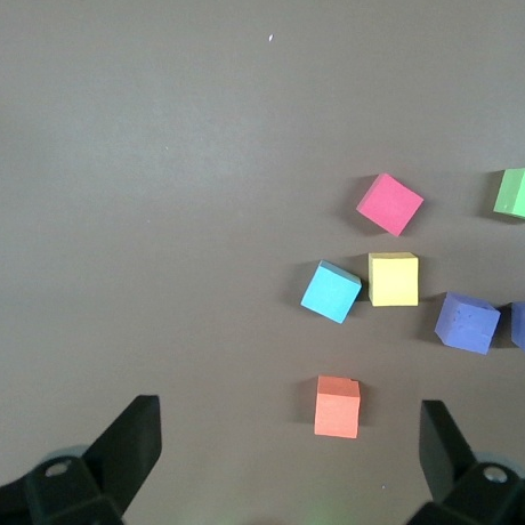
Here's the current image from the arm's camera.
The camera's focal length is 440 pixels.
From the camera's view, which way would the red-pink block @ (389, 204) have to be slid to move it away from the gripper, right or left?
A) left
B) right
B) right
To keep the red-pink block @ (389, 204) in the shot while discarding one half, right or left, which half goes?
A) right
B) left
B) left
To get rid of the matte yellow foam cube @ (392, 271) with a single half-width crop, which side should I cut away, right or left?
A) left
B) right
B) right
